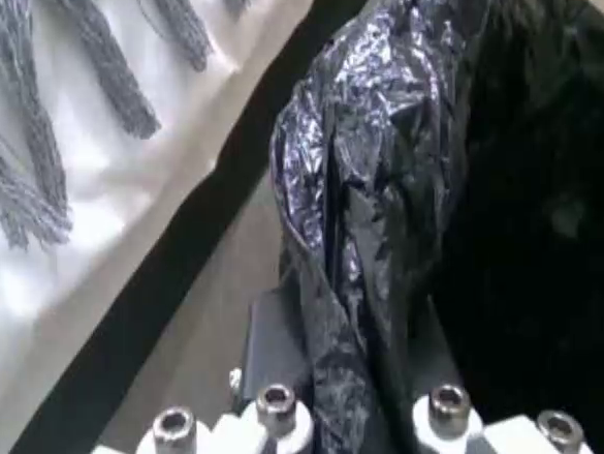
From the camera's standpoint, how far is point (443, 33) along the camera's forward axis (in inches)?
5.34

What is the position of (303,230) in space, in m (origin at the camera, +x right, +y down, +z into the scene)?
(0.000, 0.001, 0.122)

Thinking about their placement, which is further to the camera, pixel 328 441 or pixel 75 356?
pixel 75 356

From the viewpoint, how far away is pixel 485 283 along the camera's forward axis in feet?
0.611

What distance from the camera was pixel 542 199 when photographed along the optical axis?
176 mm

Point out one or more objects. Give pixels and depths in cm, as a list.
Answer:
- fringed grey throw (11, 41): 27.4 cm

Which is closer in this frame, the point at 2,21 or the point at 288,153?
the point at 288,153

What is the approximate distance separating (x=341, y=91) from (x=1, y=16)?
9.18 inches

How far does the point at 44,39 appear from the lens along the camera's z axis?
11.73 inches

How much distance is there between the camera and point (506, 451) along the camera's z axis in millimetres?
81

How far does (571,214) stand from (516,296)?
1.12 inches

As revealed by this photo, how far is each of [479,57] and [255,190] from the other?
0.423 metres

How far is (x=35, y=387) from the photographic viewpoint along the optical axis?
30.9 cm

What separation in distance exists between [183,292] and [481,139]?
344 millimetres

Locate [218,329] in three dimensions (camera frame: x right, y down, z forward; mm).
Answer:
(-87, 80, 516)

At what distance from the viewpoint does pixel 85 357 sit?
350 millimetres

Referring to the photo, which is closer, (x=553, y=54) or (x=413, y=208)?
(x=413, y=208)

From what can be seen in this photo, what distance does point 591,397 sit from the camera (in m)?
0.193
